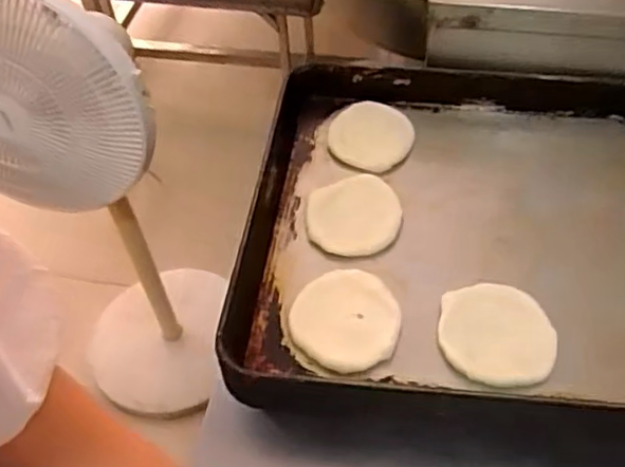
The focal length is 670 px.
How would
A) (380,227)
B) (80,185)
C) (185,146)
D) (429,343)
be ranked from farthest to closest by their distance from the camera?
(185,146) > (80,185) > (380,227) > (429,343)

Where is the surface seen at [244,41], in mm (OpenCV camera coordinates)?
(-187, -536, 1850)

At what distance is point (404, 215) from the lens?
67.7 cm

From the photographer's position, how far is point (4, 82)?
2.747 feet

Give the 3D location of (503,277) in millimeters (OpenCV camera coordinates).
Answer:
(182, 42, 625)

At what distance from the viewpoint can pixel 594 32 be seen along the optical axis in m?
0.702

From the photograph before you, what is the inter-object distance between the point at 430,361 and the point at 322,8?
3.334 ft

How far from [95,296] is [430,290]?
1.120 m

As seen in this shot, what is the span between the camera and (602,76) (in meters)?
0.735

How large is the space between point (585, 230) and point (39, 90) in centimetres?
66.0

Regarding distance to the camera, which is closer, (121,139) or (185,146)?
(121,139)

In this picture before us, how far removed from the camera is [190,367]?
59.36 inches

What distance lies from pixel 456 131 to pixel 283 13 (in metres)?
0.765

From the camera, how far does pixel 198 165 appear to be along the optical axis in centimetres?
214.6

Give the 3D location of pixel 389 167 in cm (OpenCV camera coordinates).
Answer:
(8.5, -7.3, 72.6)

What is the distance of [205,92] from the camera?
2.018m

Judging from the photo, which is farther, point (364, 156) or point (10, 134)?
point (10, 134)

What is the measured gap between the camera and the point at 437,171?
0.727 metres

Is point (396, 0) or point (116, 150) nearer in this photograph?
point (396, 0)

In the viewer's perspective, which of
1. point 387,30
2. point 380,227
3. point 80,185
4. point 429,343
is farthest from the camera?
point 80,185

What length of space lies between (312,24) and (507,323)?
3.425 ft

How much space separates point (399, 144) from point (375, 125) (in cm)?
4.0

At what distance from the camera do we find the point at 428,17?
0.740m
